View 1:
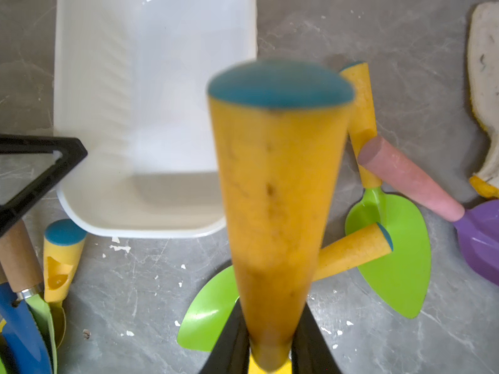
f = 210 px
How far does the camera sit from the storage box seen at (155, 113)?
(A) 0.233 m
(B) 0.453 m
A
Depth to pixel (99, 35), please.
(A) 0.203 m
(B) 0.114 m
A
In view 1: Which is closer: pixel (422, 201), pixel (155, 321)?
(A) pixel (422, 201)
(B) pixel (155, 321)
A
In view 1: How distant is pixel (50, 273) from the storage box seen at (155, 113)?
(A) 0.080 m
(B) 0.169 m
B
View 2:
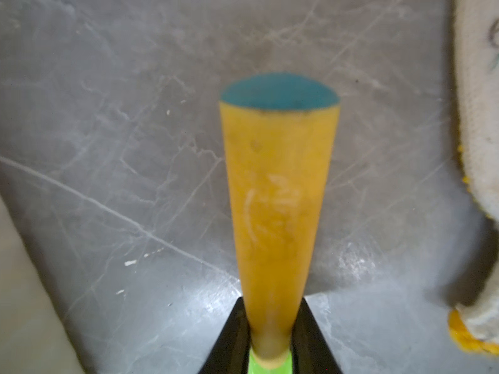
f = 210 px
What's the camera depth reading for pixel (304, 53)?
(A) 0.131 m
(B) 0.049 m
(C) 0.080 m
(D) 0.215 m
C
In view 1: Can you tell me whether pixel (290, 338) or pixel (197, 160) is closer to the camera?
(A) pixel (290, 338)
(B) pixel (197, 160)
A
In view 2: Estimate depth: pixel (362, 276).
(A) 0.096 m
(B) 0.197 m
A
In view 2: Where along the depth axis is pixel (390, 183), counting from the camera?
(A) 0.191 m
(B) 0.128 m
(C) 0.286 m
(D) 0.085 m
D
